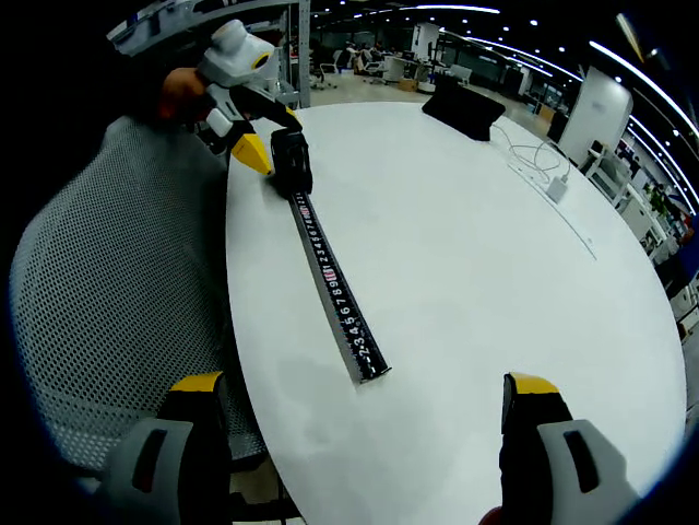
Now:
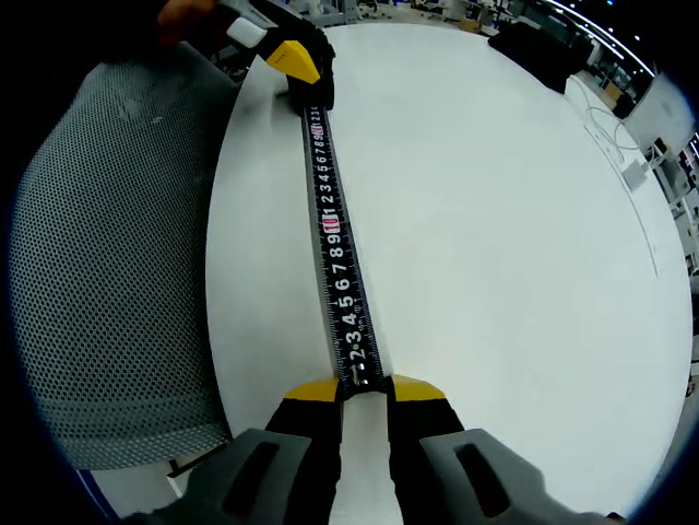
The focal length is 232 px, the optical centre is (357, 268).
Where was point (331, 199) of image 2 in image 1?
[326, 259]
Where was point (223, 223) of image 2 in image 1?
[242, 282]
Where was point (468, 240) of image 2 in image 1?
[418, 275]
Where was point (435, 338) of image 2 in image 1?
[409, 339]
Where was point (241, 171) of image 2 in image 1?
[250, 244]
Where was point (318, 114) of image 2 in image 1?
[302, 198]
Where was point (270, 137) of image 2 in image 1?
[267, 217]
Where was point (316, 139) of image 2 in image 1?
[305, 218]
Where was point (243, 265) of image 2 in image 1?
[265, 310]
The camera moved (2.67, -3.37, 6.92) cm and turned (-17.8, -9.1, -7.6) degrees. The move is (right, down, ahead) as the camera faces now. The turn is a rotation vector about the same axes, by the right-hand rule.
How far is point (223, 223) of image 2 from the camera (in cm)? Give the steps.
In image 1: (242, 282)
Lens distortion: too large to triangulate
Depth by eye ≈ 16.1 cm
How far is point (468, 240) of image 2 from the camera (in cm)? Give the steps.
In image 1: (418, 275)
Lens distortion: too large to triangulate
Depth by eye ≈ 14.9 cm
